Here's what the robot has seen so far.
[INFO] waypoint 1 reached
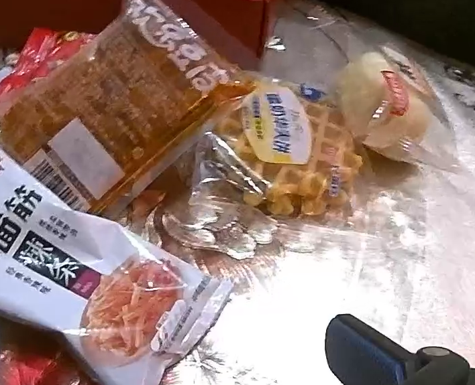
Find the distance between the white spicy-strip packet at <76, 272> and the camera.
20.0 centimetres.
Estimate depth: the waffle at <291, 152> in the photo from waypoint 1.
24.6 centimetres.
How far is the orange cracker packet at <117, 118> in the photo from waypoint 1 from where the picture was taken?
22.6 centimetres.
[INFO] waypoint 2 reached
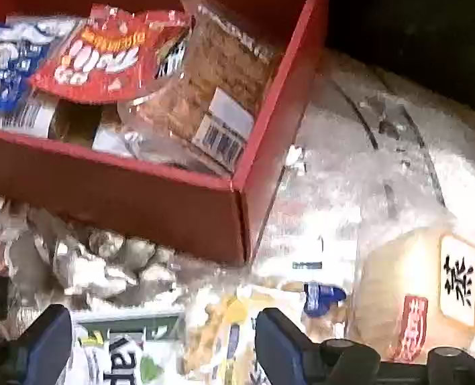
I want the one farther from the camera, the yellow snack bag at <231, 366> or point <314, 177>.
Point <314, 177>.
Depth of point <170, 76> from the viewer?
26.4 centimetres.
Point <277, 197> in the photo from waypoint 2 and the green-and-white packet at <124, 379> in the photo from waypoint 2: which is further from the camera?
Point <277, 197> in the photo from waypoint 2.
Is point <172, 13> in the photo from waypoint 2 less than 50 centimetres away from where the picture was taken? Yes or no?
Yes.
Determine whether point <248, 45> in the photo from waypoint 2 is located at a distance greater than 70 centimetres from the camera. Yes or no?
No.
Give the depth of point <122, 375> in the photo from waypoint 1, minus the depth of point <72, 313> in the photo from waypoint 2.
-6.4 centimetres.
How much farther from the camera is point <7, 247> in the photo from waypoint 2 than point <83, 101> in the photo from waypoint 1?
5.3 centimetres.
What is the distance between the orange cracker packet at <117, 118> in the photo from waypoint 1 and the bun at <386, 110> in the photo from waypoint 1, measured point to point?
13.2 centimetres.
